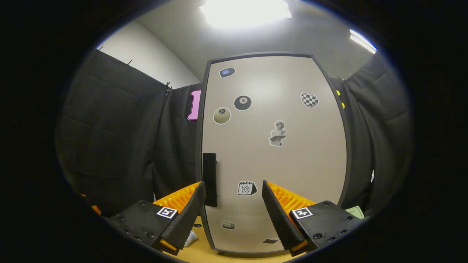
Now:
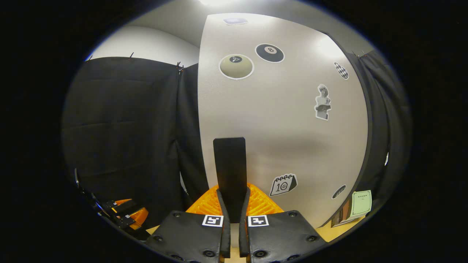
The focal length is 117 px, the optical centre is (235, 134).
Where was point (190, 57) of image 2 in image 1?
[179, 81]
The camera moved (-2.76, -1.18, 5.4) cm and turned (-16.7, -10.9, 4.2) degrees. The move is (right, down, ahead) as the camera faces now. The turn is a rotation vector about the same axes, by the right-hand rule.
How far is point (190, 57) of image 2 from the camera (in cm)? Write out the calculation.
Match in image 1: (179, 81)
Lens distortion: too large to triangulate
Estimated depth: about 171.7 cm
